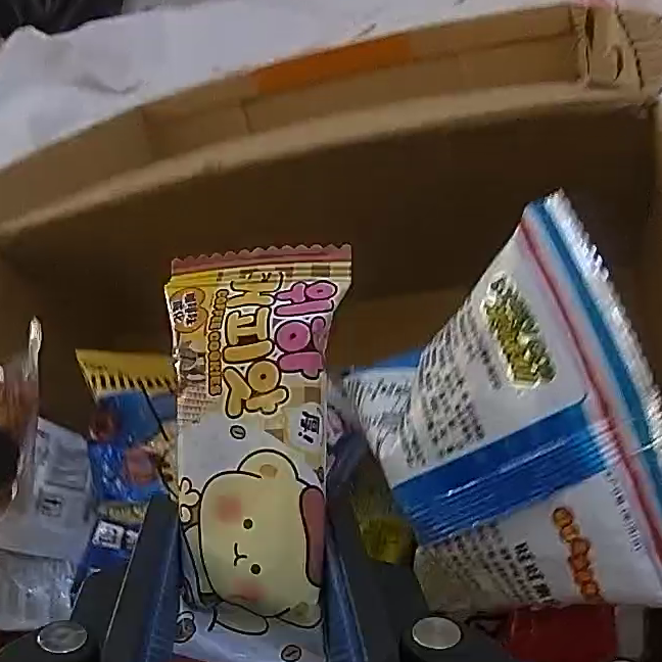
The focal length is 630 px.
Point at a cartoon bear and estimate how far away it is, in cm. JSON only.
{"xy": [253, 524], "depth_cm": 10.8}
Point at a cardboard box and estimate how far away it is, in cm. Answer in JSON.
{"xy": [413, 150], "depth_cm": 19.4}
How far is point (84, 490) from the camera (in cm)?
24.1
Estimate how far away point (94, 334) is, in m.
0.330
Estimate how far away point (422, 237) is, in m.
0.238
